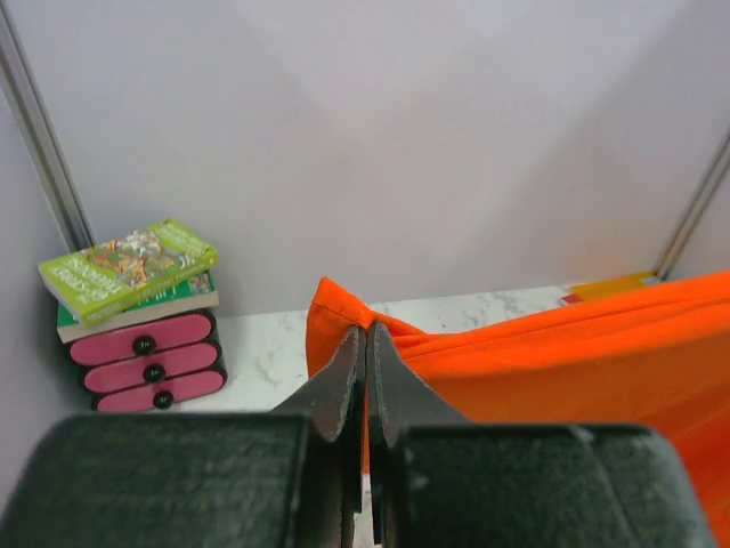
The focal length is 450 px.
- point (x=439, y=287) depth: 37.7 inches
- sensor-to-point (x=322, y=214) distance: 31.2 inches
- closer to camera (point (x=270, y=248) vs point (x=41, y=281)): point (x=41, y=281)
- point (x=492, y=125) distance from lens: 29.9 inches
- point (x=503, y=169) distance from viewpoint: 32.1 inches
